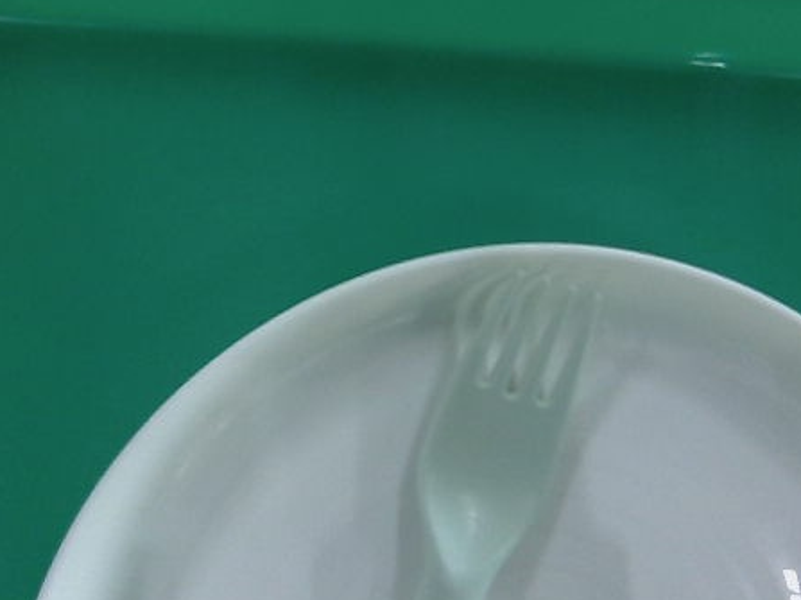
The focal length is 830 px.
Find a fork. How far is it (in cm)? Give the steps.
Position in the image: (486, 457)
Opposite edges: (416, 456), (546, 490)
Span in the image = sqrt((546 - 416)**2 + (490 - 456)**2) = 134 px
Actual span ~ 2.6 cm
Distance = focal length * actual span / span in the image = 830 * 2.6 / 134 = 16.1 cm
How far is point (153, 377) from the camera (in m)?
0.17
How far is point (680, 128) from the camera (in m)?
0.17
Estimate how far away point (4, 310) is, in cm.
16.5
